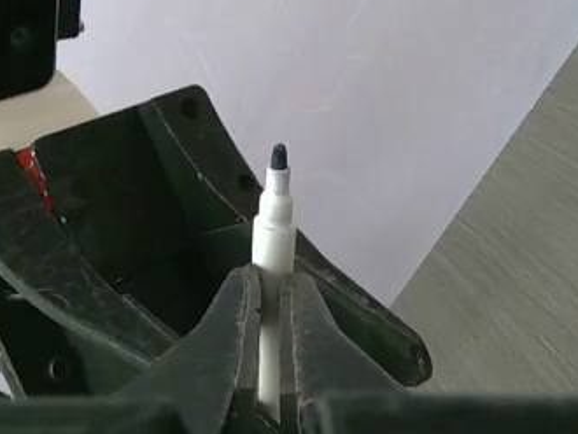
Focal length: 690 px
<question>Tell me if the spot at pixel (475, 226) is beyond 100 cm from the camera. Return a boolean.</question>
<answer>False</answer>
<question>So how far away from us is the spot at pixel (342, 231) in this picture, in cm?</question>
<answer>71.9 cm.</answer>
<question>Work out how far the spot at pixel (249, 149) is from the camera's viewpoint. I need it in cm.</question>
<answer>67.5 cm.</answer>
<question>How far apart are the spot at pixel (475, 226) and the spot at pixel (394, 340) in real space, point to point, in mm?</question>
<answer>457 mm.</answer>
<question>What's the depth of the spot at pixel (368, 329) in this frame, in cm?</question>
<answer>18.3 cm.</answer>
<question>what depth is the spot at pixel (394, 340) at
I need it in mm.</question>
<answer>181 mm.</answer>
